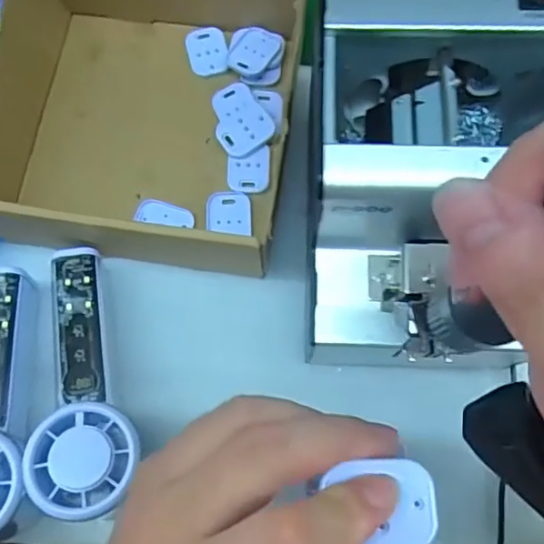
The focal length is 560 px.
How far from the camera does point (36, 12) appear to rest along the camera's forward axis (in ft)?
1.275

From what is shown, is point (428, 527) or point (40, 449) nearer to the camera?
point (428, 527)

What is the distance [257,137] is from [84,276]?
0.491 ft

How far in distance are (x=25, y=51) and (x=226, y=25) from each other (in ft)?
0.473

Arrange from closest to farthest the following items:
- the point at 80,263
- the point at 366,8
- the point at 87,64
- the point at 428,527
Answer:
the point at 428,527 → the point at 366,8 → the point at 80,263 → the point at 87,64

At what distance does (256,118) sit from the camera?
1.285ft

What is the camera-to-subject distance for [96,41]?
1.404 ft

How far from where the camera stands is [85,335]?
325 millimetres

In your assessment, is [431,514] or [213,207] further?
[213,207]

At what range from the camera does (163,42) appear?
423 millimetres

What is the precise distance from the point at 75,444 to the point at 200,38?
298 mm

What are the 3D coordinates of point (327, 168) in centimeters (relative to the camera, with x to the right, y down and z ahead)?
(2.4, -4.5, 24.2)

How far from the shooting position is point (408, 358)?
0.995ft

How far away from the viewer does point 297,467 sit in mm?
186

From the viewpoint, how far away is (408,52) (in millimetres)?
286

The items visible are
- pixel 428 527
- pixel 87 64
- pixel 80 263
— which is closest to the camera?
pixel 428 527

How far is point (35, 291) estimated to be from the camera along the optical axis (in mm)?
359

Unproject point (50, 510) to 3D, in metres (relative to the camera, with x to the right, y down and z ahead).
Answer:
(-0.110, 0.118, 0.278)

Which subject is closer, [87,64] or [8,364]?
[8,364]

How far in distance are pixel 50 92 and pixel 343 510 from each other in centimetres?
36.4

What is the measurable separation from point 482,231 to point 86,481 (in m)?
0.235

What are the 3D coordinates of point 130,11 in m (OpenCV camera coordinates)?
(-0.107, -0.197, 0.423)

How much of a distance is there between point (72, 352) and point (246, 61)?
0.235 m
